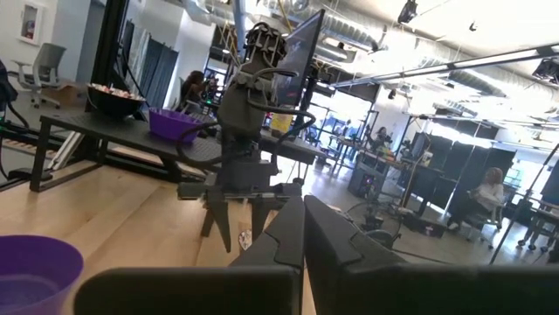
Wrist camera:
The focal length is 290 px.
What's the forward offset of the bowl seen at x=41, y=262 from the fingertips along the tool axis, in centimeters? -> About 15.9 centimeters
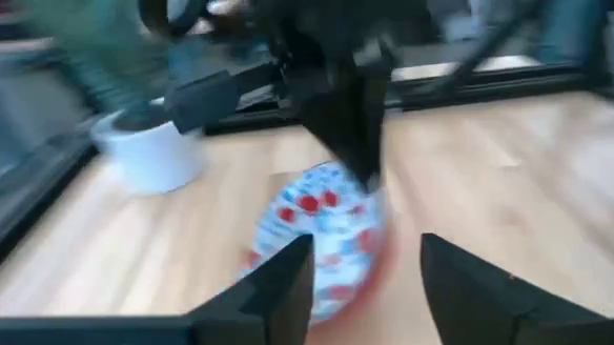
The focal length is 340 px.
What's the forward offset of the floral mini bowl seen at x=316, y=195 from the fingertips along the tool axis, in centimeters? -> About 10.2 centimeters
